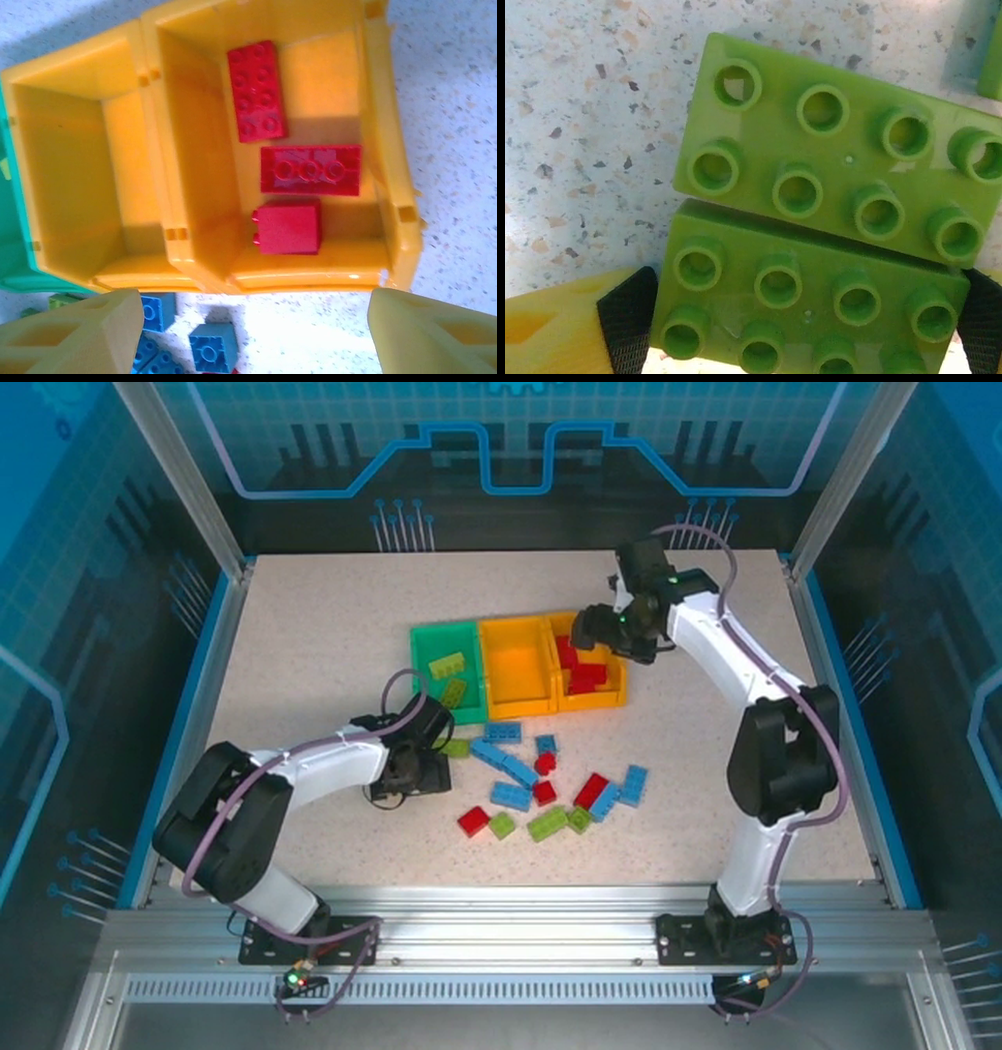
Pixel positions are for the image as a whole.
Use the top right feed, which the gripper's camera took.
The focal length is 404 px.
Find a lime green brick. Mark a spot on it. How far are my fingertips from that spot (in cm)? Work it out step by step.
Where the fingertips would meet: pixel (804, 288), depth ≈ 9.3 cm
Lime green brick: pixel (815, 302), depth ≈ 8.0 cm
Forward = object depth - fingertip depth = 8.0 - 9.3 = -1.3 cm
Right of the fingertips ≈ 0.2 cm
Down from the fingertips ≈ -0.2 cm
Straight-line distance = √(forward² + right² + down²) = √((-1.3)² + 0.2² + (-0.2)²) = 1.3 cm
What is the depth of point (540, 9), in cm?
8.1
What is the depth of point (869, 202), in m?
0.072
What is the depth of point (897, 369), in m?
0.081
